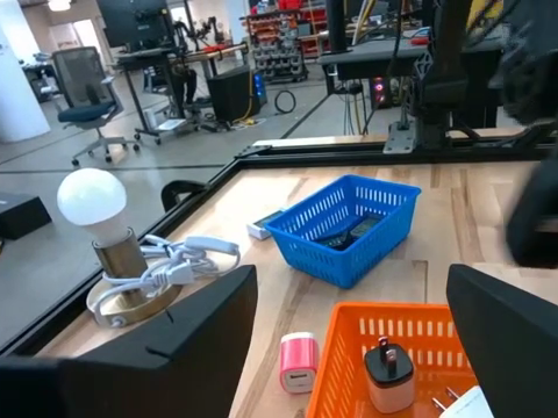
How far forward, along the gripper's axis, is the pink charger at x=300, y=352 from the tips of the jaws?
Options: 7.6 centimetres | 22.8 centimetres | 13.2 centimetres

13.2 centimetres

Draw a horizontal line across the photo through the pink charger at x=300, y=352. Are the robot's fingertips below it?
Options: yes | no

no

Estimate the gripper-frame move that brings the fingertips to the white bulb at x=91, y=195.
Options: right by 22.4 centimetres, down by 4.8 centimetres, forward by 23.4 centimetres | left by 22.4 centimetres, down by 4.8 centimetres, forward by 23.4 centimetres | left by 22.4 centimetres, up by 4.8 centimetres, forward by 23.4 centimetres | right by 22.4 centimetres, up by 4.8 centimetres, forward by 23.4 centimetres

left by 22.4 centimetres, down by 4.8 centimetres, forward by 23.4 centimetres

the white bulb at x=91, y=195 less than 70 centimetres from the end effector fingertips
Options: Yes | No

Yes

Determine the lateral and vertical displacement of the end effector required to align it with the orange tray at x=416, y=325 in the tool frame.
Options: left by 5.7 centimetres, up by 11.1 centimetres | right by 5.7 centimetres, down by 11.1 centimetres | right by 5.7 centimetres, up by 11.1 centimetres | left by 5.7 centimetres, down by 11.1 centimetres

right by 5.7 centimetres, down by 11.1 centimetres

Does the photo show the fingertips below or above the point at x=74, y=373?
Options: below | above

above

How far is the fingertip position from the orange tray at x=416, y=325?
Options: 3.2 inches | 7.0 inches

7.0 inches

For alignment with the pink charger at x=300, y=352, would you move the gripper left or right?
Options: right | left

left

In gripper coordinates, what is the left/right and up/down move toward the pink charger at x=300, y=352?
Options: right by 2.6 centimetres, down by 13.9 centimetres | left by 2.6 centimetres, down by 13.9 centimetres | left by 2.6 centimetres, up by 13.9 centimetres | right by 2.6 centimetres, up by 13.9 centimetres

left by 2.6 centimetres, down by 13.9 centimetres

